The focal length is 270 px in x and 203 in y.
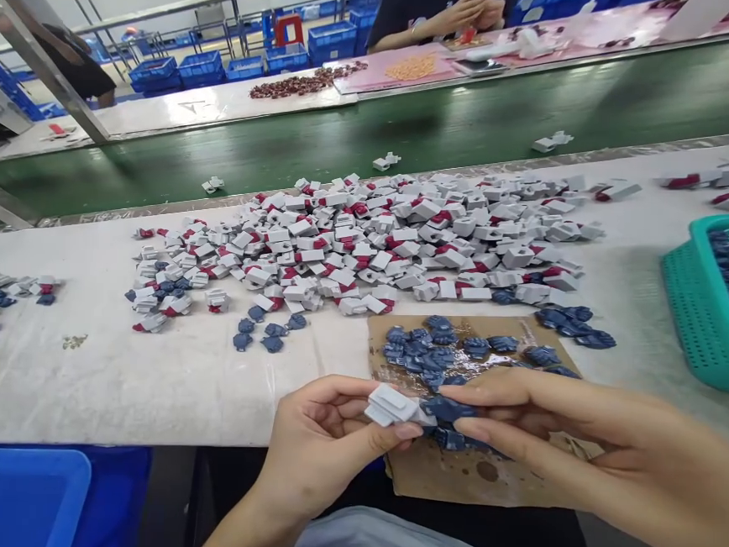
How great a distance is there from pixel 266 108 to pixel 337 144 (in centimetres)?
21.5

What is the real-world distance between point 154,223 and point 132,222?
0.177 feet

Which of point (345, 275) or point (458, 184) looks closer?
point (345, 275)

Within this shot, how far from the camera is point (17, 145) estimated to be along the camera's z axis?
1.694 ft

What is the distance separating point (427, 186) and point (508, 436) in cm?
34.7

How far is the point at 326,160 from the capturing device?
74.7cm

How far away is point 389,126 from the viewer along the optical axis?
771mm

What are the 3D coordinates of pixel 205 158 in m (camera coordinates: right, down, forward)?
(-0.397, -0.405, 0.597)

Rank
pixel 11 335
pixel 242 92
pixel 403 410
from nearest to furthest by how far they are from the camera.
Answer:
pixel 403 410 → pixel 11 335 → pixel 242 92

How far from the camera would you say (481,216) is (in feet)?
1.163

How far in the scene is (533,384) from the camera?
154mm

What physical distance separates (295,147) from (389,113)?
0.255 m

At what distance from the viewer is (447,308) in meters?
0.329

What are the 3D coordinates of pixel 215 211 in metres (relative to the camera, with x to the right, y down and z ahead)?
(-0.232, -0.134, 0.377)

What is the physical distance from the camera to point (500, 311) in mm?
334

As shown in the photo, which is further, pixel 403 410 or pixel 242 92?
pixel 242 92

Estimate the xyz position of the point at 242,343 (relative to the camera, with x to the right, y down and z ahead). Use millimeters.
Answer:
(-121, 96, 249)

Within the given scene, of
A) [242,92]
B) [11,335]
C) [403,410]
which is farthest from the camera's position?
[242,92]

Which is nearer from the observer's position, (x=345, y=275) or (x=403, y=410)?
(x=403, y=410)

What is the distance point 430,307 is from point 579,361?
12.1cm

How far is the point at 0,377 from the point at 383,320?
0.441 metres

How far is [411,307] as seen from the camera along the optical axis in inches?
12.54

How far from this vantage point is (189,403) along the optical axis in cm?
21.0
